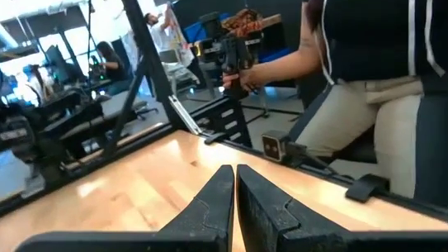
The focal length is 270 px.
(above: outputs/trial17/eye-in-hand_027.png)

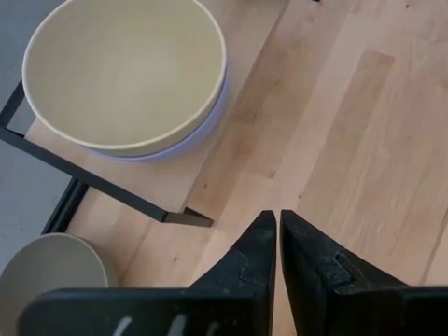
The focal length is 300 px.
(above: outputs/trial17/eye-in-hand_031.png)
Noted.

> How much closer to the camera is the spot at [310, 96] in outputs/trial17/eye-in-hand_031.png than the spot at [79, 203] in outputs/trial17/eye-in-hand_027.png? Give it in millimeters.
104 millimetres.
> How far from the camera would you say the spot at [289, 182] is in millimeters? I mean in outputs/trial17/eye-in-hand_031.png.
432 millimetres.
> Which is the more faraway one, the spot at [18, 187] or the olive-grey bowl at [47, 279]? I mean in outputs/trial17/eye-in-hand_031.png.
The spot at [18, 187].
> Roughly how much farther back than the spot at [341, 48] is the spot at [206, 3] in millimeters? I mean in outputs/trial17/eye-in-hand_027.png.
3004 millimetres.
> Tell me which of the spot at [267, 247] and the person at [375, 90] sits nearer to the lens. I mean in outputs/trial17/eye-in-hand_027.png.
The spot at [267, 247].
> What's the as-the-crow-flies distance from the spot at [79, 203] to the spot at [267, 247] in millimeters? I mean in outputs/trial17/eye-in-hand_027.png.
602 millimetres.
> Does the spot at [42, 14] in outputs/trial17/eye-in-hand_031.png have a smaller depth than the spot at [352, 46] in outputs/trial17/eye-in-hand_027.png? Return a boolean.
False
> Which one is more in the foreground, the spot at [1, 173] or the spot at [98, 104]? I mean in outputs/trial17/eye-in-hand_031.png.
The spot at [98, 104].
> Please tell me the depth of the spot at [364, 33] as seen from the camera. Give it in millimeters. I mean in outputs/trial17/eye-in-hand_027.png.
650 millimetres.
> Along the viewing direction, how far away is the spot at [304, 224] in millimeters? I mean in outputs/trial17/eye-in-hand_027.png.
62 millimetres.
